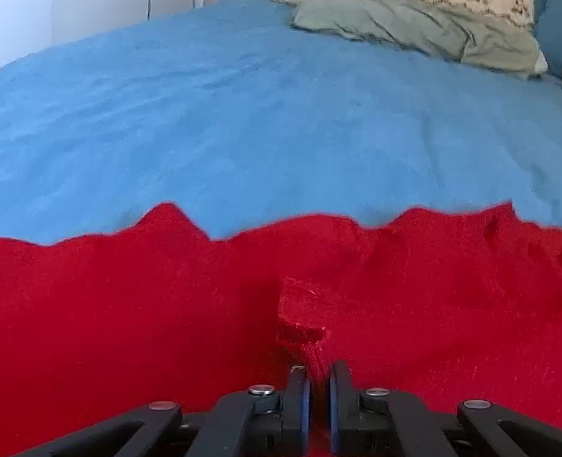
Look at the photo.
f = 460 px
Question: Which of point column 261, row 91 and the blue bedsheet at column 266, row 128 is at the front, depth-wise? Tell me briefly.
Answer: the blue bedsheet at column 266, row 128

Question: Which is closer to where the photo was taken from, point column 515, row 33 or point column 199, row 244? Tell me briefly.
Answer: point column 199, row 244

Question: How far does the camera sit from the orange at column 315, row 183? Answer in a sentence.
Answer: I'd need a view that shows the orange, and this one doesn't.

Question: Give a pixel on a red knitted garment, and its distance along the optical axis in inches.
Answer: column 480, row 323, 7.5 inches

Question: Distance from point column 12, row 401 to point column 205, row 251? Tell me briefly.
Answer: ~4.5 inches

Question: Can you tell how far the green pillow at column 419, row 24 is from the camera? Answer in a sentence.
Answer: I'd say 39.8 inches.

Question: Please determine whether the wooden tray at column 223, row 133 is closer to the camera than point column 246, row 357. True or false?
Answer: I don't see a wooden tray.

